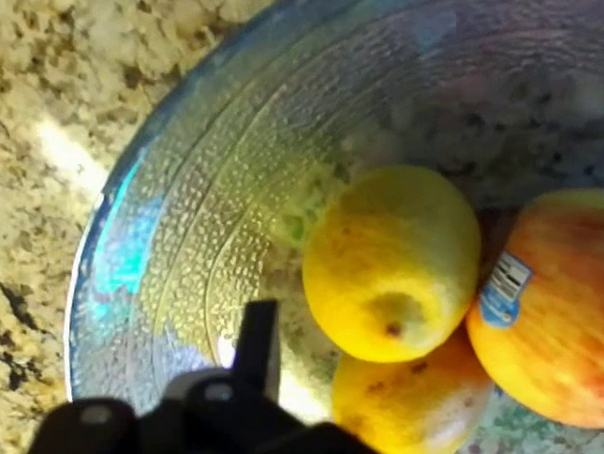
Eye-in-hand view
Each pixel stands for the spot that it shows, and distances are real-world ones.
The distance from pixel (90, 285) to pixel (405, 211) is 4 in.
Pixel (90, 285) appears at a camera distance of 8 in.
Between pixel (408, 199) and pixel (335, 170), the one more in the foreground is pixel (408, 199).
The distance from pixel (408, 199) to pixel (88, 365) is 4 in.
